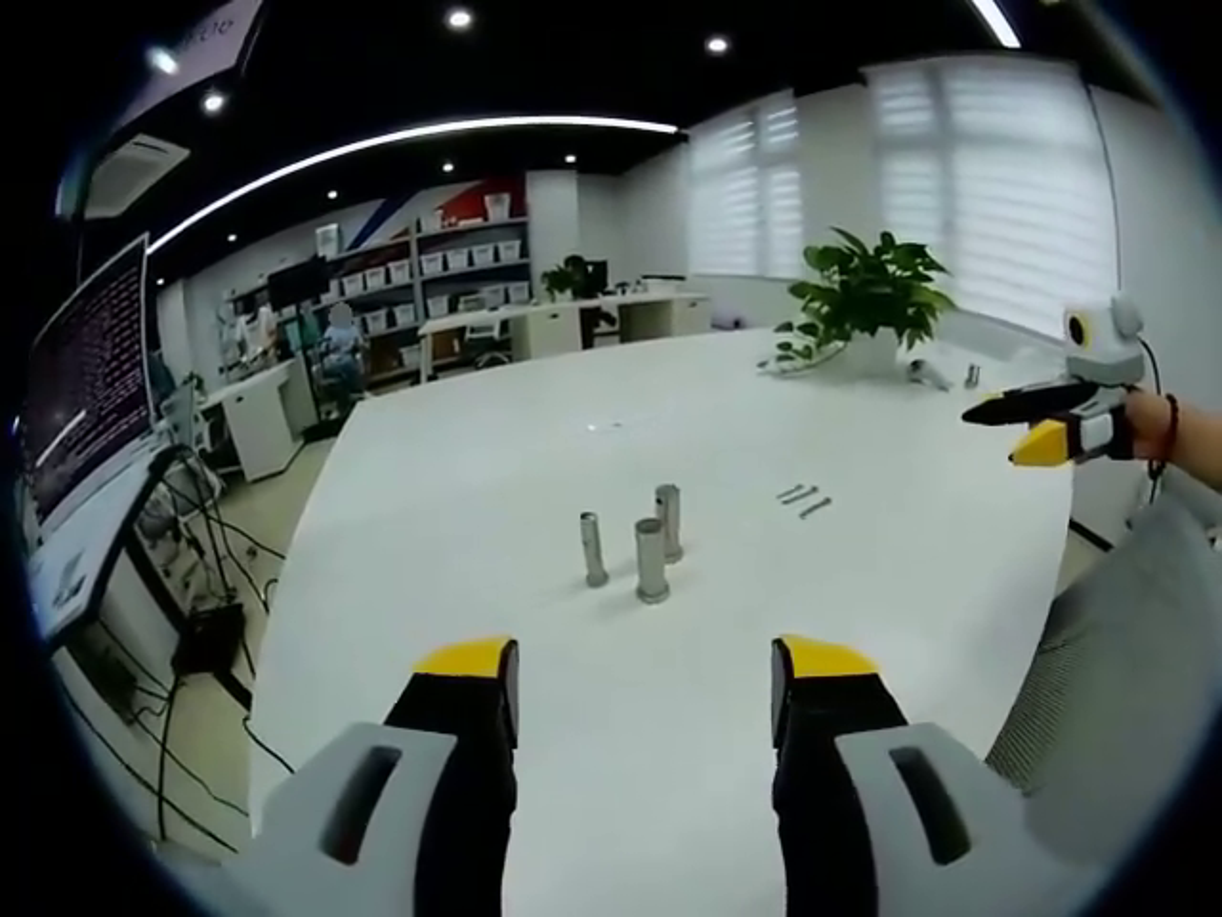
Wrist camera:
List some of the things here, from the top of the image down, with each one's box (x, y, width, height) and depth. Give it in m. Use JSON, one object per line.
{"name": "white window blind", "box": [687, 92, 117, 185], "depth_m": 3.051}
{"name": "white storage box", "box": [485, 193, 25, 29], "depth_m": 4.239}
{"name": "green potted plant", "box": [775, 227, 180, 147], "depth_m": 0.743}
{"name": "white storage box", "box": [445, 248, 25, 23], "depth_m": 4.271}
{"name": "white storage box", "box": [506, 283, 25, 21], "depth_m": 4.857}
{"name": "white desk", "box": [418, 292, 292, 92], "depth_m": 2.919}
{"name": "white desk", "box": [252, 332, 819, 585], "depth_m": 0.446}
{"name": "metal cylinder", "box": [655, 483, 29, 81], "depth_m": 0.309}
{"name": "metal cylinder", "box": [580, 512, 29, 76], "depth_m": 0.312}
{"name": "metal cylinder", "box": [636, 518, 34, 86], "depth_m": 0.288}

